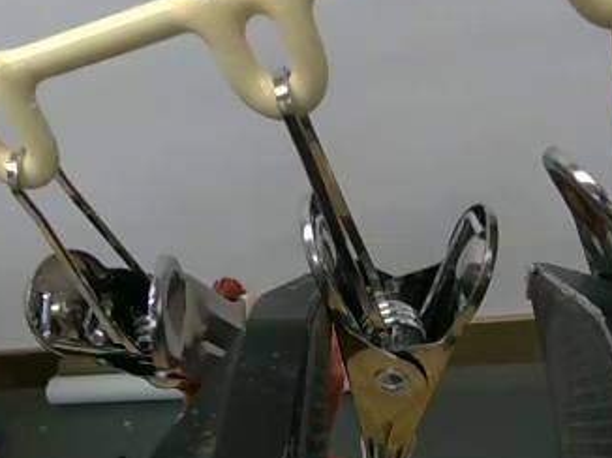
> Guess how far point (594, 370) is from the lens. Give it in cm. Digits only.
7.7
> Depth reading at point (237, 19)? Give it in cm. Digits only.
10.0
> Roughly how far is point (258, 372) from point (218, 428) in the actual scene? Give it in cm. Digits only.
0.7
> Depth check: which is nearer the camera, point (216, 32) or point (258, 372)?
point (258, 372)
